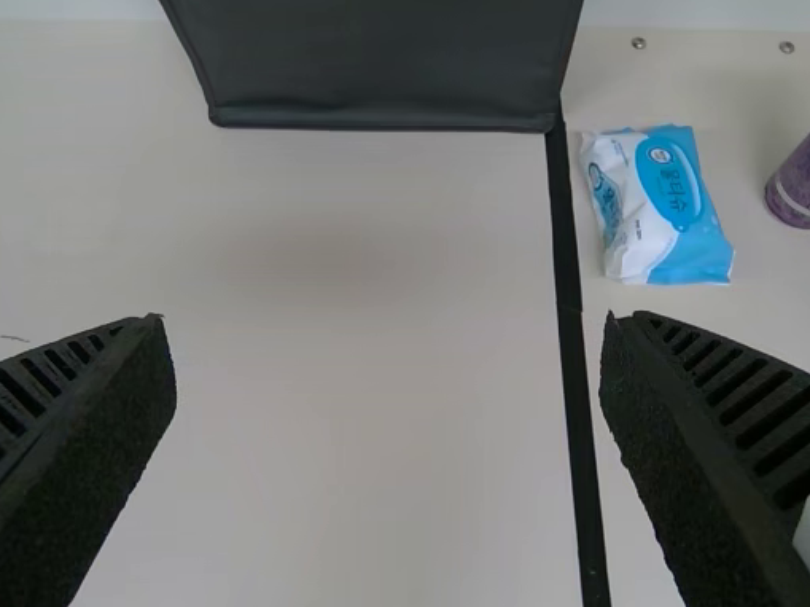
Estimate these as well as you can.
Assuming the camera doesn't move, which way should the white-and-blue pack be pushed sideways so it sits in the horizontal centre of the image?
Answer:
left
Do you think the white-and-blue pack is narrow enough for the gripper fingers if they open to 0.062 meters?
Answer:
no
